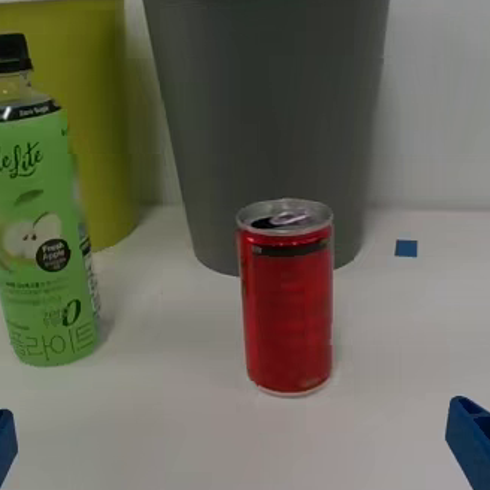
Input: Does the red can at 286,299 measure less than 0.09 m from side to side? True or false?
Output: True
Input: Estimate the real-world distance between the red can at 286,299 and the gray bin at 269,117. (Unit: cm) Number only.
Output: 16.6
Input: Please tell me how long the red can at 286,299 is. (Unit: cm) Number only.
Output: 11.3
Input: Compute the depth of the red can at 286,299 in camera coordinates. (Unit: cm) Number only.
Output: 31.6
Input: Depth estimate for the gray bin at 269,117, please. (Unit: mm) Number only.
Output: 427
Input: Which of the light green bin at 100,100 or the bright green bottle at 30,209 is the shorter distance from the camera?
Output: bright green bottle
